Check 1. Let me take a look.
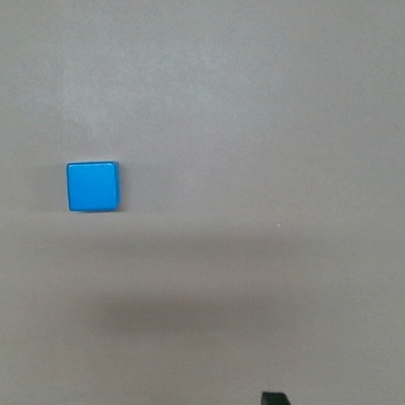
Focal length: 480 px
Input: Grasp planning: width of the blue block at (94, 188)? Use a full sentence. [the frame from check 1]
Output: The physical width of the blue block at (94, 188) comes out to 0.057 m.
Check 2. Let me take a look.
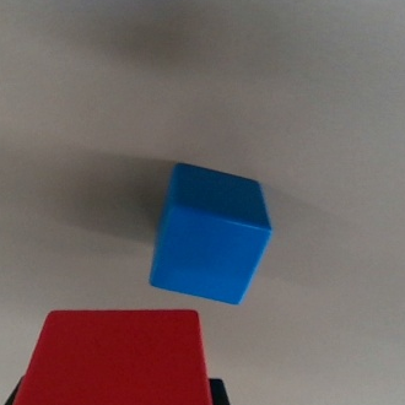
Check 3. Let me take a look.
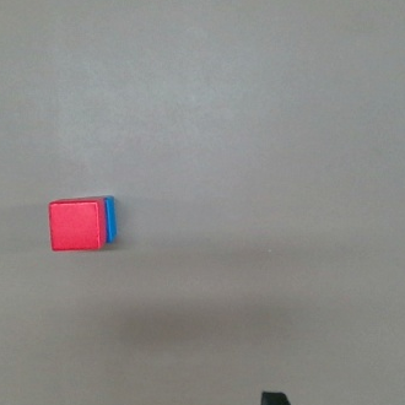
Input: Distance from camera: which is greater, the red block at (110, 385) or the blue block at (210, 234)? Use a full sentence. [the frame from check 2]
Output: Of the pair the red block at (110, 385) and the blue block at (210, 234), the one farther out is the blue block.
